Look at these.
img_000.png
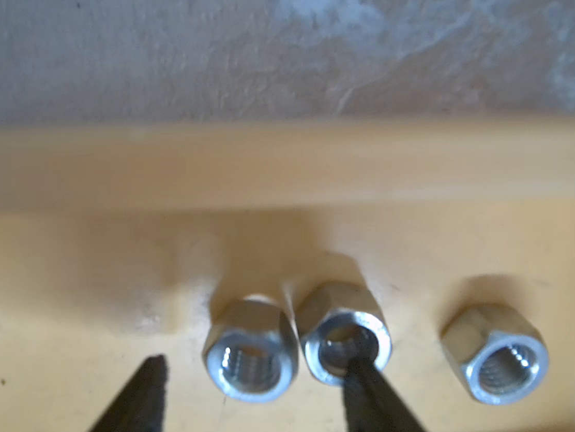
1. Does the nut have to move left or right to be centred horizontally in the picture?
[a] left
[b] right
[a]
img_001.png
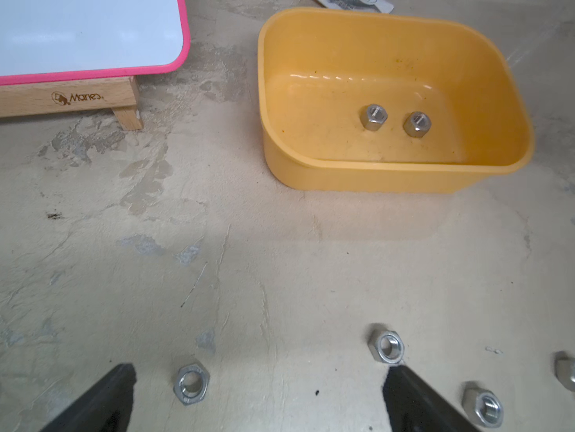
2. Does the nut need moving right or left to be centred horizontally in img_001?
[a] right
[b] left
[a]
